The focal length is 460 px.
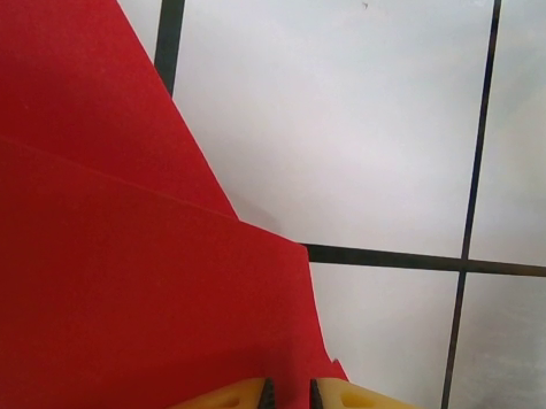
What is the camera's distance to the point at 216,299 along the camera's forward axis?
0.080 meters

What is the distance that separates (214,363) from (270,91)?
5.3 centimetres

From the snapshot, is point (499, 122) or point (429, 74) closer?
point (429, 74)

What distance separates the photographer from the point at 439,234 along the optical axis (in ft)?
0.417

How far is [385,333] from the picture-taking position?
0.116 meters

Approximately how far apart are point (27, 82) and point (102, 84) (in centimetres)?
1.0

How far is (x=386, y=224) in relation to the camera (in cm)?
11.3

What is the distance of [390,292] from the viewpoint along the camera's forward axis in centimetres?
11.6

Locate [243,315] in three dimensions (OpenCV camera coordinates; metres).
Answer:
(-0.006, 0.021, 0.084)

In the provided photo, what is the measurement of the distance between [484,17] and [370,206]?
7.2 centimetres

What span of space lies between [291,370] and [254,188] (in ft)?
0.127

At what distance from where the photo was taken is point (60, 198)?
2.56 inches

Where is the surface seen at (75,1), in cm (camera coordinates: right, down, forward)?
(-2.8, -2.9, 6.6)

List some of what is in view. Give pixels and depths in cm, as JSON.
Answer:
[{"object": "table", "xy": [401, 103], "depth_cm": 11.5}, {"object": "folded red paper", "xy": [91, 299], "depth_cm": 6.8}]

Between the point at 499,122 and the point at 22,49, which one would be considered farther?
the point at 499,122

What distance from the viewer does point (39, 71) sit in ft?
0.210

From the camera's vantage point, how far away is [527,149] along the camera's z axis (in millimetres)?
155

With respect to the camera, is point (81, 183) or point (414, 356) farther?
point (414, 356)
